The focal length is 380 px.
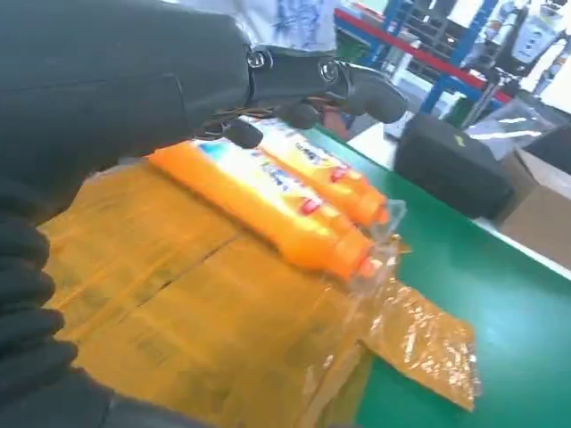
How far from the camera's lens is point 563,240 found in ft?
2.216

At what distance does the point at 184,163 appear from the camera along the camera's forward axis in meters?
0.409

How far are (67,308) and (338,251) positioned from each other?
0.223 meters

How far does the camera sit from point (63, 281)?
0.956ft

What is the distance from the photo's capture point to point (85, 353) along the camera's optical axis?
0.255m

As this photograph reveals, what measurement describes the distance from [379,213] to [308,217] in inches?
5.59

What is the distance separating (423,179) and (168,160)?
0.501 m

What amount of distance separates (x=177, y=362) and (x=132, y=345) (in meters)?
0.033

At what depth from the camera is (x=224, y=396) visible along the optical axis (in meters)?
0.266

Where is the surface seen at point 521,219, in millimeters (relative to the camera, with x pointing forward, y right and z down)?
(687, 449, 11)

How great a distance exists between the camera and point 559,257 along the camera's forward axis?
2.263 ft

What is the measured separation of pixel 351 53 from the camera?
2.456 meters

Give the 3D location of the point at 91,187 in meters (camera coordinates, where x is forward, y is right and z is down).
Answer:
(0.384, -0.186, -0.025)

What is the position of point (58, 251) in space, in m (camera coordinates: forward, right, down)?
(0.310, -0.175, 0.029)

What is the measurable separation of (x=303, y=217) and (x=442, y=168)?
44.0 cm

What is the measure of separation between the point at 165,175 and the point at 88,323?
0.694 ft

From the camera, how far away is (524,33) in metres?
2.494

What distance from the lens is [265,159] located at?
16.23 inches
